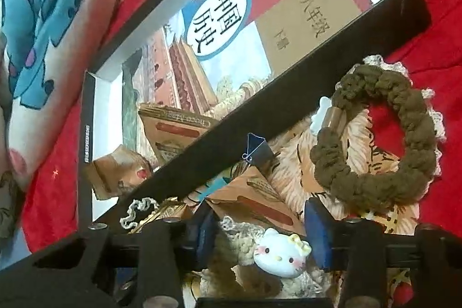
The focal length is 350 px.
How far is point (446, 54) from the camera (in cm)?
16.0
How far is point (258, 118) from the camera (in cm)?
19.9
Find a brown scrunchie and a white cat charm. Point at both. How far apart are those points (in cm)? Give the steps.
Brown scrunchie: at (381, 139), depth ≈ 17.0 cm
White cat charm: at (281, 253), depth ≈ 10.9 cm
Difference in the image plane ≈ 6.4 cm
Depth difference = 17.0 - 10.9 = 6.1 cm
Distance = √(difference in the image plane² + depth difference²) = √(6.4² + 6.1²) = 8.8 cm
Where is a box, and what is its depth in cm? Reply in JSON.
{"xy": [311, 88], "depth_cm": 19.0}
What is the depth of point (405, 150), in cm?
14.8
